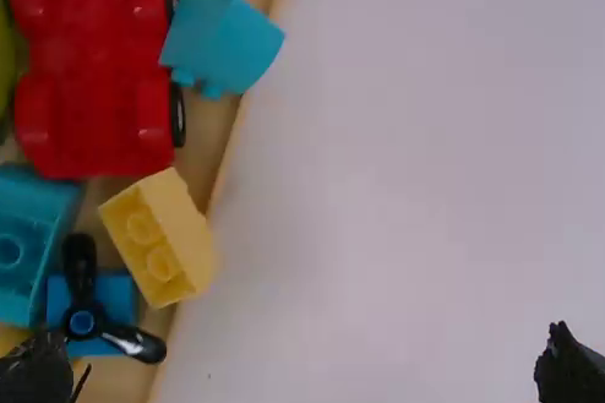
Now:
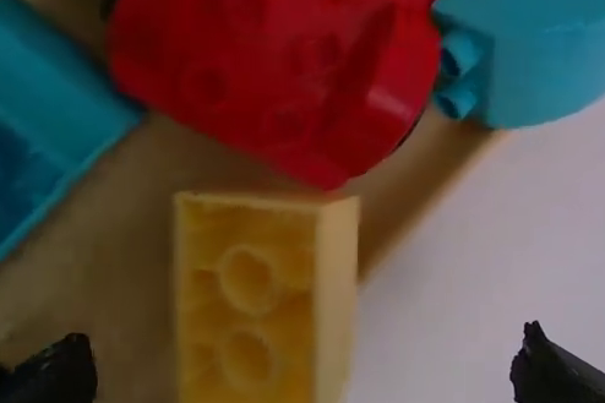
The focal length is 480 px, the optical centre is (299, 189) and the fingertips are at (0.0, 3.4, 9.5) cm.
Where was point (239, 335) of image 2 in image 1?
[152, 256]
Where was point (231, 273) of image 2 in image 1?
[134, 231]
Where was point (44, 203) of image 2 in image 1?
[48, 244]
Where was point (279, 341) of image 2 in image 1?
[164, 249]
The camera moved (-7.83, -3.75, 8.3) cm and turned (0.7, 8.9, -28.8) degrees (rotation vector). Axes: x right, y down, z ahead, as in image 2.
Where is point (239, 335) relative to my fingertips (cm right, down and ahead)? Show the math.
Same point in image 1: (152, 256)
Lens distortion: small
Without the rotation = (152, 256) rotated by (-0.7, -8.9, 28.8) degrees = (52, 163)
Shift in x = 52 − 239 = -187 px
Pixels from centre = 52 − 299 = -247 px
Depth = (focal length × move right − pixels from centre × move ahead) / shift = (480 × (-7.83) − (-247) × 8.3) / (-187) = (-3758.4 − (-2050.1)) / (-187) = -1708.3 / (-187) = 9.1 cm
Right of the camera = (x − centre x) × depth / focal length = (239 − 299) × 9.1 / 480 = -1.1 cm
Down from the camera = (y − centre y) × depth / focal length = (335 − 189) × 9.1 / 480 = 2.8 cm
Offset = (right, down, depth) − fingertips = (-1.1, 2.8, 9.1) − (0.0, 3.4, 9.5) = (-1.1, -0.6, -0.4) cm
Is that point where the fingertips would close? yes
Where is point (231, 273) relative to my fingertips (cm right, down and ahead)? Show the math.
Same point in image 1: (134, 231)
Lens distortion: small
Without the rotation = (134, 231) rotated by (-0.7, -8.9, 28.8) degrees = (47, 130)
Shift in x = 47 − 231 = -184 px
Pixels from centre = 47 − 299 = -252 px
Depth = (focal length × move right − pixels from centre × move ahead) / shift = (480 × (-7.83) − (-252) × 8.3) / (-184) = (-3758.4 − (-2091.6)) / (-184) = -1666.8 / (-184) = 9.1 cm
Right of the camera = (x − centre x) × depth / focal length = (231 − 299) × 9.1 / 480 = -1.3 cm
Down from the camera = (y − centre y) × depth / focal length = (273 − 189) × 9.1 / 480 = 1.6 cm
Offset = (right, down, depth) − fingertips = (-1.3, 1.6, 9.1) − (0.0, 3.4, 9.5) = (-1.3, -1.8, -0.4) cm
Is that point where the fingertips would close? no
